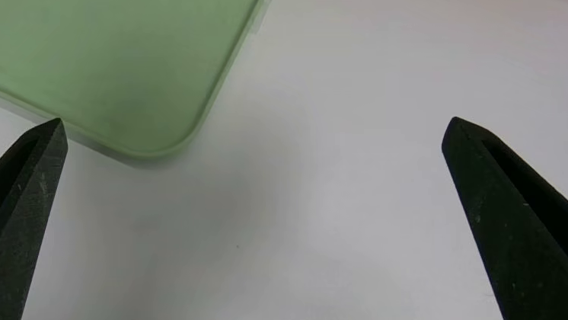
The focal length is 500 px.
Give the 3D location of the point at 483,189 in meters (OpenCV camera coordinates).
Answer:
(0.039, 0.006, 0.107)

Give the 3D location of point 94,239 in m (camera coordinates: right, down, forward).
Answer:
(-0.107, 0.045, 0.266)

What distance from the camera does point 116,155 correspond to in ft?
0.920

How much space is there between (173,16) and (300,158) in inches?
4.78

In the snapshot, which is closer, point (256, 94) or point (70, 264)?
point (70, 264)

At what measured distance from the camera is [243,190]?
11.39 inches

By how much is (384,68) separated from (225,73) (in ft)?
0.335

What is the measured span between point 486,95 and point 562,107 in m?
0.050

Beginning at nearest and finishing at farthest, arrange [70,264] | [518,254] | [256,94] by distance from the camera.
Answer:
[518,254]
[70,264]
[256,94]

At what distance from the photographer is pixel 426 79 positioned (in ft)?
1.087

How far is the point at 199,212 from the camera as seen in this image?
11.07 inches

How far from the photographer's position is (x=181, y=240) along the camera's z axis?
27.5cm

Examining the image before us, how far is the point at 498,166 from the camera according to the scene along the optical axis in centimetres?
10.4

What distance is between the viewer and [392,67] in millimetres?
330

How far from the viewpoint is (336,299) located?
0.927 feet

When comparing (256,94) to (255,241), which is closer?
(255,241)

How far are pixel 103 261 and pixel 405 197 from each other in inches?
7.07

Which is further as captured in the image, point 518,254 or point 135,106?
point 135,106

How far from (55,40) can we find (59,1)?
0.028 m

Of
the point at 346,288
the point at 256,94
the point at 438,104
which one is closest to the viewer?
the point at 346,288

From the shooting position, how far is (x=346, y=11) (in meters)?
0.335

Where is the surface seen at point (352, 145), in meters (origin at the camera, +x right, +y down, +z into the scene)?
(0.040, -0.009, 0.310)

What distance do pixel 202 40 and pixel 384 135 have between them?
0.127m
